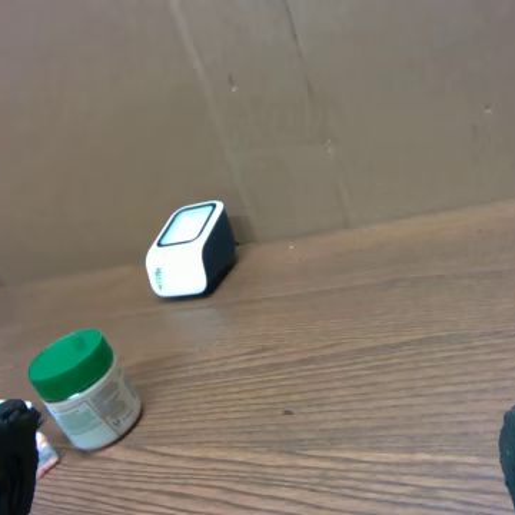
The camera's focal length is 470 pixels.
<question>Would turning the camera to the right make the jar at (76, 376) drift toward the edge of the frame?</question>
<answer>yes</answer>
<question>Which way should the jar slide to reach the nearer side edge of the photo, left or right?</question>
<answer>left</answer>
